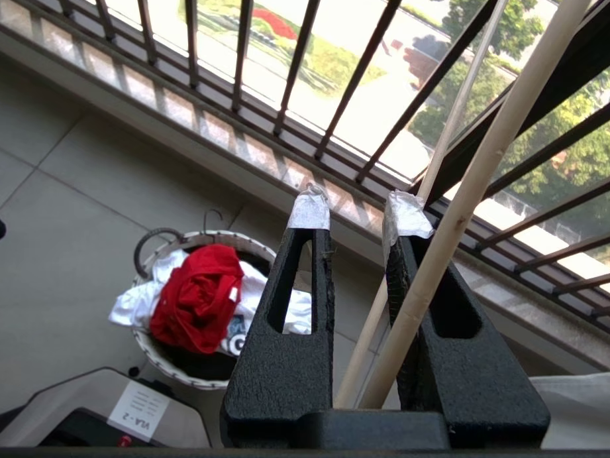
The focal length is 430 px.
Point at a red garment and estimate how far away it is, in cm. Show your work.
Pixel: (199, 299)
Edges: (180, 347), (220, 244)
Size in the image = √((220 − 180)² + (347 − 244)²) = 110 px
Actual size ≈ 22.1 cm
Depth = focal length × actual size ÷ size in the image = 430 × 22.1 ÷ 110 = 86.4 cm
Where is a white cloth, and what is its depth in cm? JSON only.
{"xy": [130, 314], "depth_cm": 90.3}
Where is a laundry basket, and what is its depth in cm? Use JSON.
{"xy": [201, 370], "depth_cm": 93.3}
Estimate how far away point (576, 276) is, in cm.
113.2
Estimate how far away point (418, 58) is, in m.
0.78
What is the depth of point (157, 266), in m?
0.97
